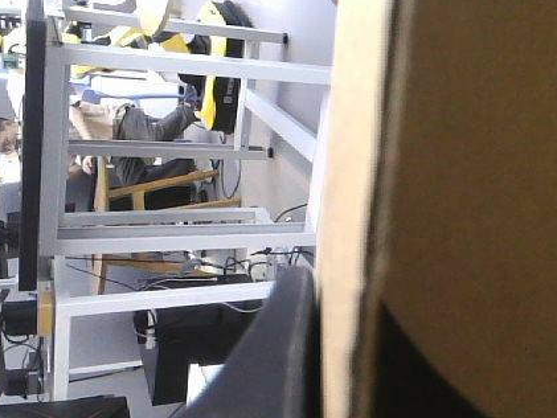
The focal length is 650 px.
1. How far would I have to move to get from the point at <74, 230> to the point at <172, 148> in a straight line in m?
1.13
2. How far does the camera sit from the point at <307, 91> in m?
2.55
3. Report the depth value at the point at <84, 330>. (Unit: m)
2.69
